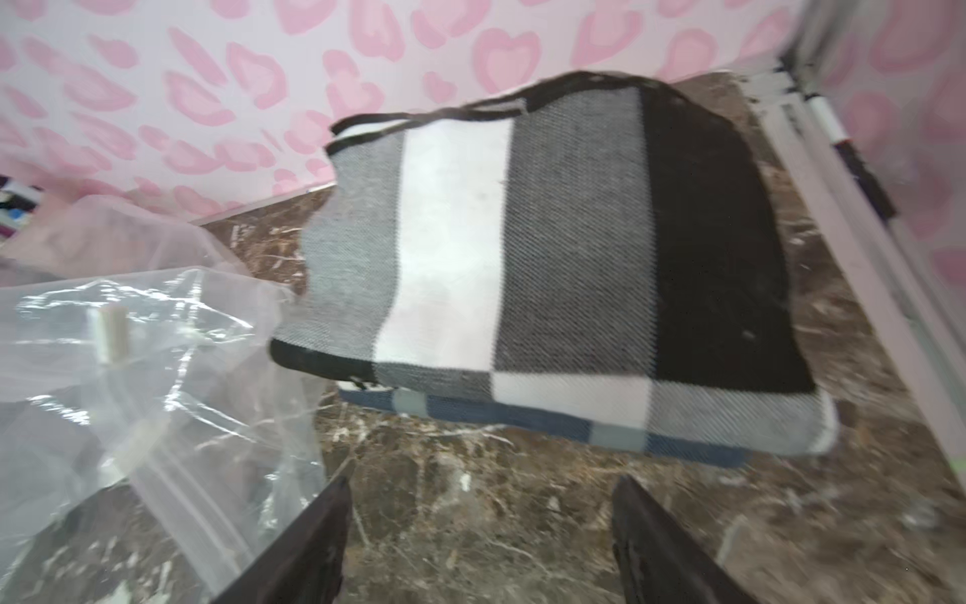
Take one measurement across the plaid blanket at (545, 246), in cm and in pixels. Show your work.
Physical span: about 29.6 cm
Opposite edges: (324, 205), (787, 291)
Span in the image = sqrt((787 - 324)^2 + (291 - 205)^2) = 471 px
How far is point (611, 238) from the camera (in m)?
0.18
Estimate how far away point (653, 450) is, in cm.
20.4
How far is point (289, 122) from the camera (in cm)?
41.5
